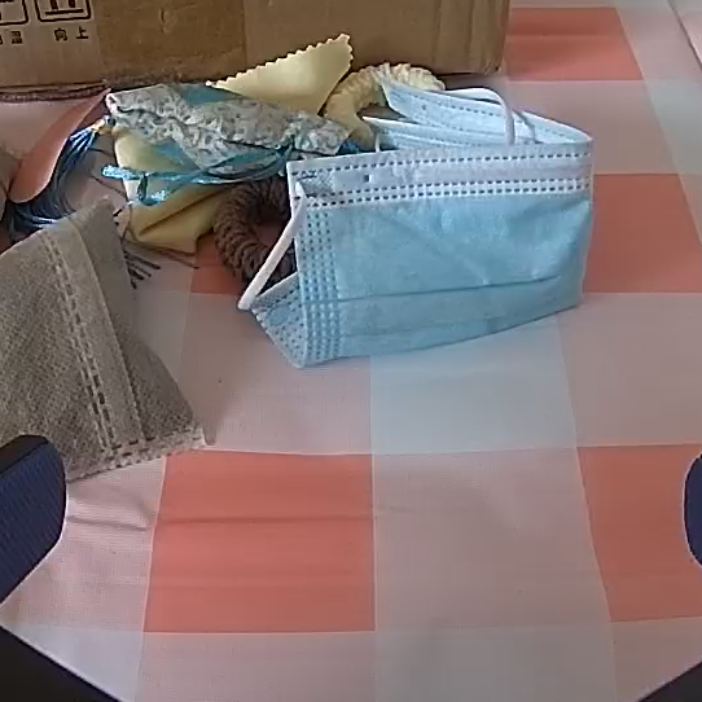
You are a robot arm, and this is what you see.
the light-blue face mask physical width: 8.7cm
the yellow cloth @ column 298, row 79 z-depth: 33.9cm
